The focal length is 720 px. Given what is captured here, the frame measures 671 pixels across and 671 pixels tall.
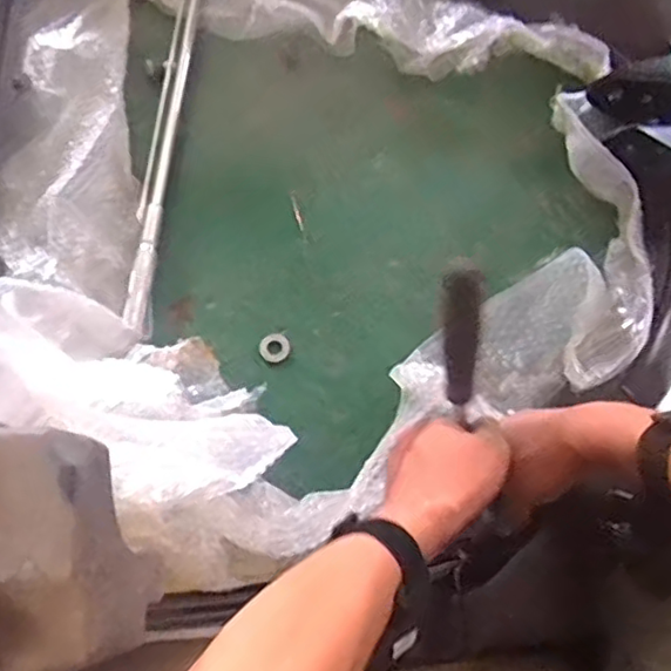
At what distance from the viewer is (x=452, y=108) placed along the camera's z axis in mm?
778

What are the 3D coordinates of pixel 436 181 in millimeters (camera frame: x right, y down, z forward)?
(106, -161, 759)

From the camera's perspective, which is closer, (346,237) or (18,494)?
(18,494)

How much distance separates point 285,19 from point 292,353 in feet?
1.268

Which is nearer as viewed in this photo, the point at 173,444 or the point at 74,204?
the point at 173,444

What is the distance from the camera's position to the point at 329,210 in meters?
0.729

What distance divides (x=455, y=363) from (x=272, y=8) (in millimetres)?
487

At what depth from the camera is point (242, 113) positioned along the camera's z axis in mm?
764

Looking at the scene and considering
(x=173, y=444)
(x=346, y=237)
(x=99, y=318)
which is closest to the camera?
(x=173, y=444)

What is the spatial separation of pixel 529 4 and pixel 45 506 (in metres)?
0.833

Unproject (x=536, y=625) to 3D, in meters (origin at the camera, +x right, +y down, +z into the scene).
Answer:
(0.155, 0.225, 0.549)

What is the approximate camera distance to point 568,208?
745 mm

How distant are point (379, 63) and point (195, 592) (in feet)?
1.865

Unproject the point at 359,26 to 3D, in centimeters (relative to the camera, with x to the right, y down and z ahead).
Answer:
(2.5, -33.2, 78.3)

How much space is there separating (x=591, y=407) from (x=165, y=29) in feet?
2.048

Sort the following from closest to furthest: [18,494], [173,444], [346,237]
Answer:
[18,494]
[173,444]
[346,237]

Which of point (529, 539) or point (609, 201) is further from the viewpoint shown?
point (609, 201)

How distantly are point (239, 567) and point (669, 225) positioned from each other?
1.799 feet

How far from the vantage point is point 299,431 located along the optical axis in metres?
0.660

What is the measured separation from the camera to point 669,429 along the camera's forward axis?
17.27 inches

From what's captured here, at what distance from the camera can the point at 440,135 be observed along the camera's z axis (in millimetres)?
772

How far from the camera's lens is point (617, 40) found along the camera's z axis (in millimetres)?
873

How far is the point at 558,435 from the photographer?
0.503 metres
